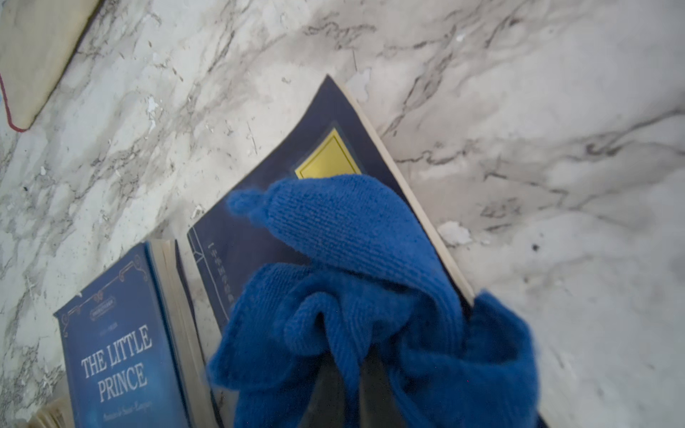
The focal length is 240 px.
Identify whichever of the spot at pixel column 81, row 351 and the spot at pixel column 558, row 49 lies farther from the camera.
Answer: The spot at pixel column 81, row 351.
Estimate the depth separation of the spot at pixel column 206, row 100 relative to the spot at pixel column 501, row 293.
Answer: 6.5 cm.
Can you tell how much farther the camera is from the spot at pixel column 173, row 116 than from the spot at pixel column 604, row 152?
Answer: 8.8 cm.
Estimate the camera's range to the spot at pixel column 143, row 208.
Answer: 18.1 cm.
